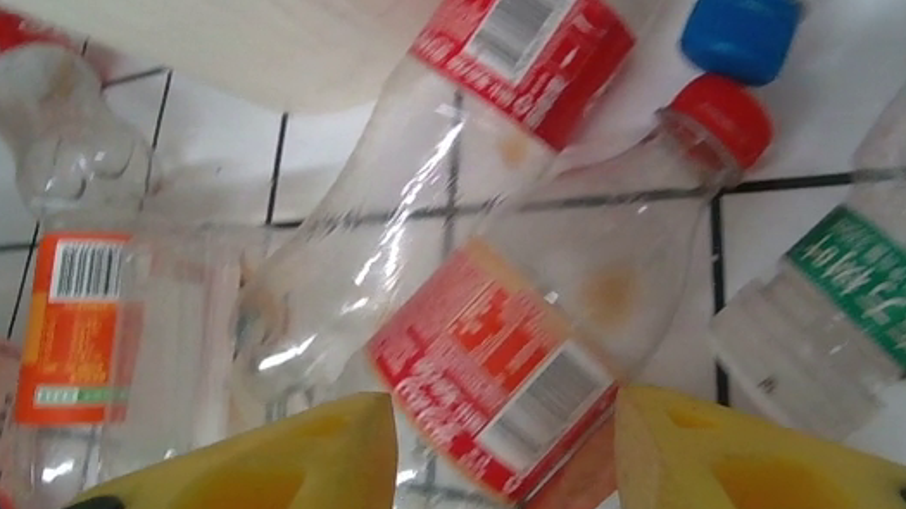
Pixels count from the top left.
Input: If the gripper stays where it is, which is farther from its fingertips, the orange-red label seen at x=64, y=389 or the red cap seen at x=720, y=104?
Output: orange-red label
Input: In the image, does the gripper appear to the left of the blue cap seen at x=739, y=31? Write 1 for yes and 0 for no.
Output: 1
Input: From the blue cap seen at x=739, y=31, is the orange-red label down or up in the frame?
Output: down
